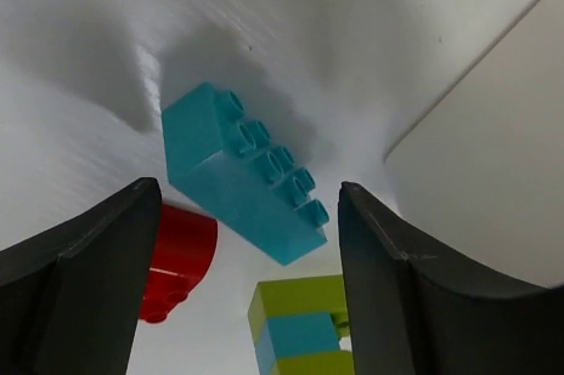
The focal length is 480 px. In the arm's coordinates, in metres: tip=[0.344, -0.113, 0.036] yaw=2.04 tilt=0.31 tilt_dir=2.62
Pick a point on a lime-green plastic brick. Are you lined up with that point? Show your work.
Lime-green plastic brick: pixel (308, 294)
Where the gripper would land: (242, 191)
Error right in the image ≈ 0.034 m
Error up in the image ≈ -0.100 m
Image right, in the arm's axes = (cos(yaw), sin(yaw)) = (cos(2.04), sin(2.04)) = (-0.452, 0.892)
Image up, in the arm's axes = (-sin(yaw), cos(yaw)) = (-0.892, -0.452)
Move = error right × image right + error up × image up = 0.034 × (-0.452, 0.892) + (-0.100) × (-0.892, -0.452) = (0.074, 0.076) m
New position = tip + move = (0.344, -0.113) + (0.074, 0.076) = (0.418, -0.037) m
Length of the move = √(0.074² + 0.076²) = 0.106 m
Lined up (within 0.02 m)? 0.106 ≥ 0.02, so no
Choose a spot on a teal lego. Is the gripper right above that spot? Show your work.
Teal lego: pixel (225, 163)
Where the gripper would land: (242, 191)
Error right in the image ≈ -0.005 m
Error up in the image ≈ 0.018 m
Image right, in the arm's axes = (cos(yaw), sin(yaw)) = (cos(2.04), sin(2.04)) = (-0.452, 0.892)
Image up, in the arm's axes = (-sin(yaw), cos(yaw)) = (-0.892, -0.452)
Move = error right × image right + error up × image up = -0.005 × (-0.452, 0.892) + 0.018 × (-0.892, -0.452) = (-0.014, -0.013) m
New position = tip + move = (0.344, -0.113) + (-0.014, -0.013) = (0.330, -0.126) m
Length of the move = √((-0.014)² + (-0.013)²) = 0.019 m
Lined up (within 0.02 m)? 0.019 < 0.02, so yes
